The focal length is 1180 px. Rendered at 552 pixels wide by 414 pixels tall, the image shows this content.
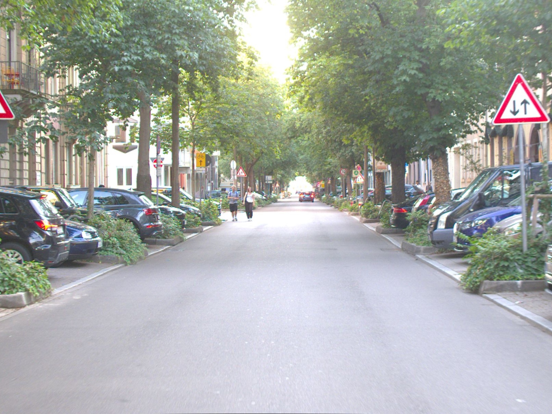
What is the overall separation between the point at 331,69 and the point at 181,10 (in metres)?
26.1

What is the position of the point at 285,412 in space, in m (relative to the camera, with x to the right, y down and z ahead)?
(0.07, 1.42, 8.27)

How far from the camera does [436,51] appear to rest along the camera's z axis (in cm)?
2999

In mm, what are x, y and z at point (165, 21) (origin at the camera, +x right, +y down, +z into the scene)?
(-2414, -4038, 25864)

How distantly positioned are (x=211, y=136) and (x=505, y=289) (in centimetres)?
3589

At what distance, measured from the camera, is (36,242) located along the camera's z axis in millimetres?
20274

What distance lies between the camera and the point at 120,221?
28375 millimetres

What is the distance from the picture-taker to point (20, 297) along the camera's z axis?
16191 mm

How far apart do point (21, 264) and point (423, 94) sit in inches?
631

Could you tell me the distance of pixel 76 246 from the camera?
812 inches

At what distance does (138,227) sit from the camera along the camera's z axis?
2718 cm

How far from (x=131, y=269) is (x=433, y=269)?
6.17m

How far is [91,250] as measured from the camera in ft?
77.6

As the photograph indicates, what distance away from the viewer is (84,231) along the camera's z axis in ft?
77.4

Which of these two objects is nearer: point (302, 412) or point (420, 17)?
point (302, 412)

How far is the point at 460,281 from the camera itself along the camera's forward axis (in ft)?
68.9

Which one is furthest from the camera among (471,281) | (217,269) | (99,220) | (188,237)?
(188,237)

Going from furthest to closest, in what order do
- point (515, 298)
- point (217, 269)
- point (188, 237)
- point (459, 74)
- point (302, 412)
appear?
point (188, 237)
point (459, 74)
point (217, 269)
point (515, 298)
point (302, 412)

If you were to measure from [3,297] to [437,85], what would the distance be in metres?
16.6

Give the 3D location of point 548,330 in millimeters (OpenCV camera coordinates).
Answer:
(3119, 1399, 13581)

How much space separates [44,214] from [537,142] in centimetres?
3296

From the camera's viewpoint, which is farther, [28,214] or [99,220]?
[99,220]

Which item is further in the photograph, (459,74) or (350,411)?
(459,74)
